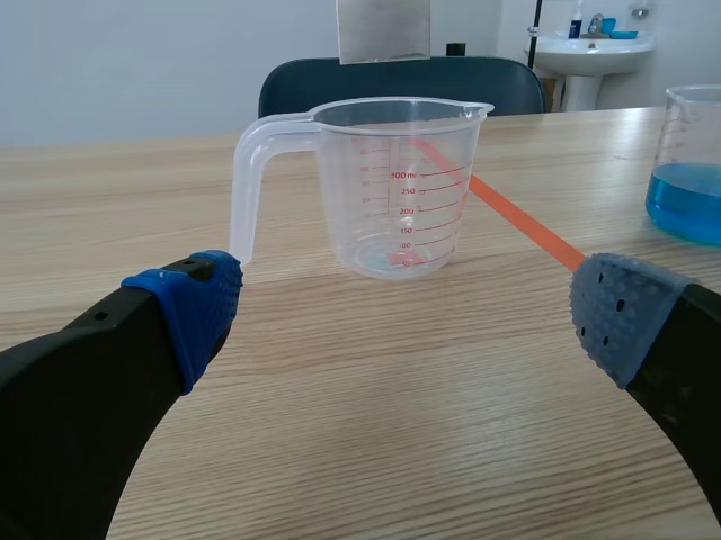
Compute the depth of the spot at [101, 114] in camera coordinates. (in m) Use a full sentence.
The camera sees the spot at [101, 114] at a depth of 1.718m.

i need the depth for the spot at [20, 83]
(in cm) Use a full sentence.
In this image, the depth of the spot at [20, 83] is roughly 159.5cm.

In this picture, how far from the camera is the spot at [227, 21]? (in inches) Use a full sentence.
The distance between the lens and the spot at [227, 21] is 66.1in.

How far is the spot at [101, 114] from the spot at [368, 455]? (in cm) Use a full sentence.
The vector from the spot at [101, 114] to the spot at [368, 455] has a length of 200.0cm.

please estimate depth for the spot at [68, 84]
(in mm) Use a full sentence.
The spot at [68, 84] sits 1637mm from the camera.

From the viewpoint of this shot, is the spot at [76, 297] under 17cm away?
No.

